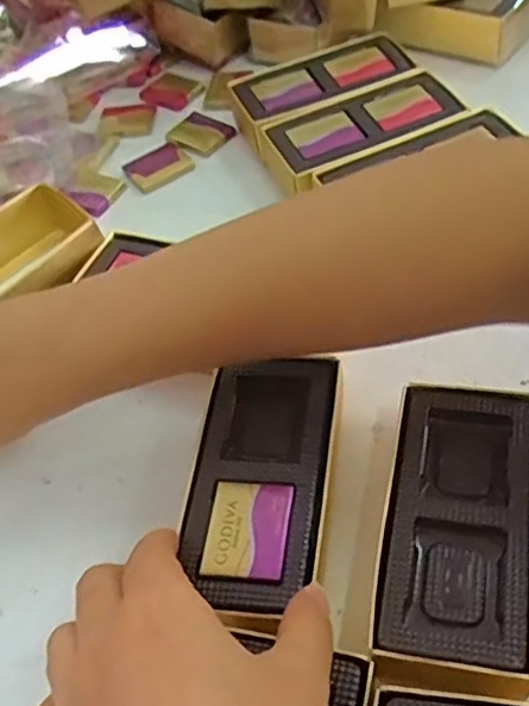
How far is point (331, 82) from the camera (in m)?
0.434
